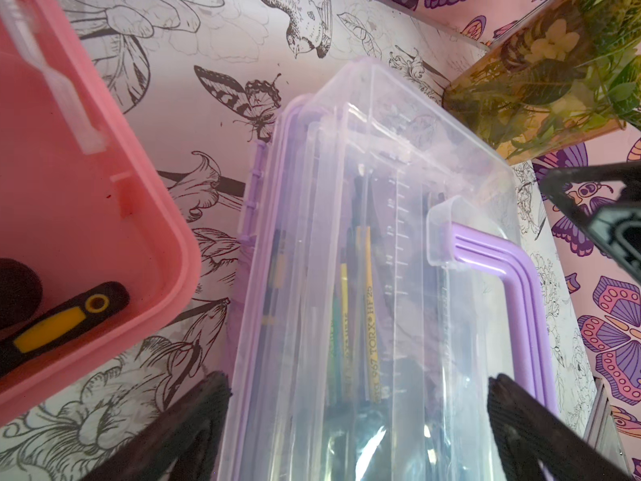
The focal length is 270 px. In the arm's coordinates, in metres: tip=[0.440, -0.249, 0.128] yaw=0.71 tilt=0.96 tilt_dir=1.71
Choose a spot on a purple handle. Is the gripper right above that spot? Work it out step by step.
Purple handle: pixel (489, 253)
Going straight down, the gripper lands at: (257, 357)
Error right in the picture ≈ 0.067 m
Error up in the picture ≈ 0.052 m
Picture right, in the arm's axes = (cos(yaw), sin(yaw)) = (cos(0.71), sin(0.71)) = (0.758, 0.652)
Picture up, in the arm's axes = (-sin(yaw), cos(yaw)) = (-0.652, 0.758)
Move = error right × picture right + error up × picture up = 0.067 × (0.758, 0.652) + 0.052 × (-0.652, 0.758) = (0.017, 0.083) m
Target = tip + move = (0.440, -0.249) + (0.017, 0.083) = (0.457, -0.166) m
Distance to move = √(0.017² + 0.083²) = 0.085 m
Lined up (within 0.02 m)? 0.085 ≥ 0.02, so no
